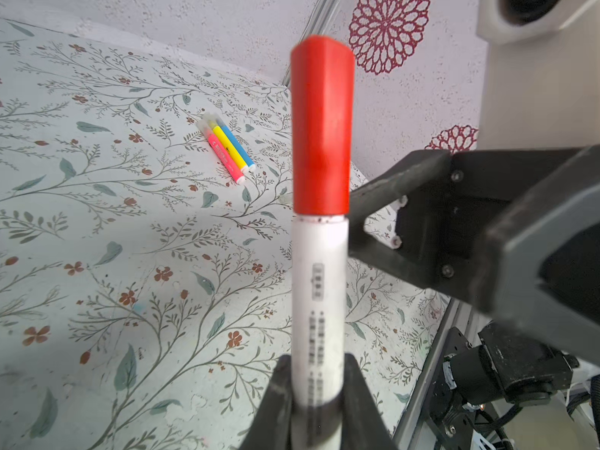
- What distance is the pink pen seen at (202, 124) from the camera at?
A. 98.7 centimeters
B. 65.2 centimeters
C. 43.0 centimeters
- C
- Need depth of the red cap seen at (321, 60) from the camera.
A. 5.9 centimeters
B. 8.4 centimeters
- A
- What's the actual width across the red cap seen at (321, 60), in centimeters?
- 1.5 centimeters
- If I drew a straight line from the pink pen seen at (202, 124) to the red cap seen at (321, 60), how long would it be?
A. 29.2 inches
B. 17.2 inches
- B
